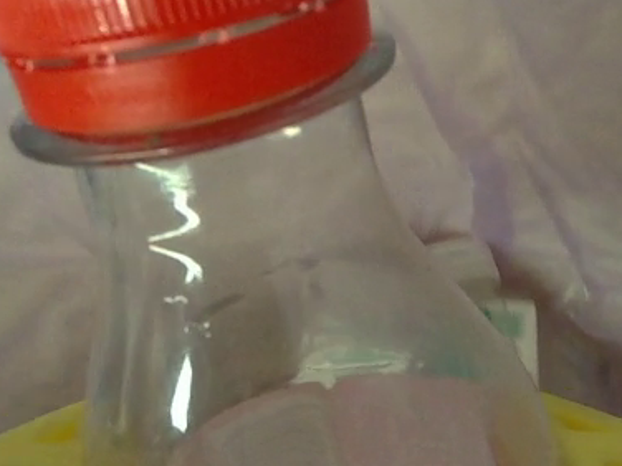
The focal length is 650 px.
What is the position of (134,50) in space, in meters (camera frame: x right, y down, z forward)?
(-0.018, -0.019, 0.064)

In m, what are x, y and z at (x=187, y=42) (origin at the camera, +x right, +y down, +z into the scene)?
(-0.012, -0.019, 0.064)

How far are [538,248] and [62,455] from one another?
0.210 m

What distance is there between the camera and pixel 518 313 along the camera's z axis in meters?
0.297

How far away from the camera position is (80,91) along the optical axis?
2.66 inches

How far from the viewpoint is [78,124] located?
2.75 inches

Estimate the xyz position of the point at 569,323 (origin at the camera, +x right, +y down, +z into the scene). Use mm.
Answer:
(117, 40, 296)

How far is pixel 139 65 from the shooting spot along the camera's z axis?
0.065 meters

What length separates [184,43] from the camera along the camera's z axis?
6.4cm

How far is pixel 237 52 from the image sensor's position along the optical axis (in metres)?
0.065

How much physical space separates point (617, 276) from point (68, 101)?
0.207 metres

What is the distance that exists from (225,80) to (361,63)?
0.058 ft

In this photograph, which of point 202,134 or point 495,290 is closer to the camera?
point 202,134

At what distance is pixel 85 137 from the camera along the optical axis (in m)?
0.072

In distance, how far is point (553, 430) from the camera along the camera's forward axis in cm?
8.0

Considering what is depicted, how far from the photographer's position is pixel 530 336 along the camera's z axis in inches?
11.68

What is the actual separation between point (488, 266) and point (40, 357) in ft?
1.025

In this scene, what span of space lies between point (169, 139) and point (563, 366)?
0.291m
